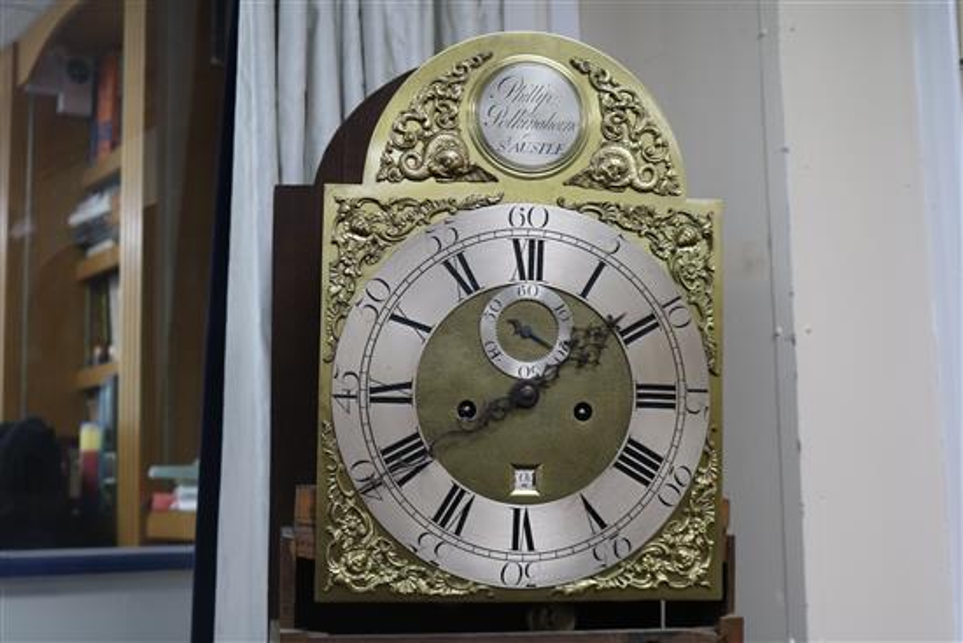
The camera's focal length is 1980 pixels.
The spot at 622,456 lies at a distance from the ornate brass corner spandrel @ 373,242 of about 25 cm.
The engraved maker's name plaque @ 529,116 lies at a distance from the matted dial centre @ 526,421 of about 24 cm.
The brass clock dial @ 519,396 lies at a distance from the spot at 261,70 of about 48 cm.
